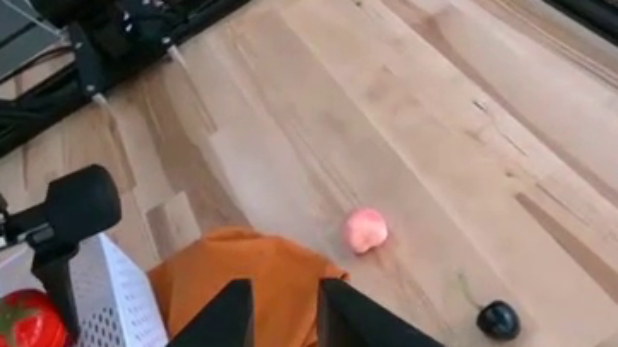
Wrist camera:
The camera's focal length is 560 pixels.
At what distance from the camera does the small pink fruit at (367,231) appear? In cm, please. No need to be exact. Close to 42 cm.
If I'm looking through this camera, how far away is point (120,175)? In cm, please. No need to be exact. 57 cm or so.
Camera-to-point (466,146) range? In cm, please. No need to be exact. Roughly 46 cm.
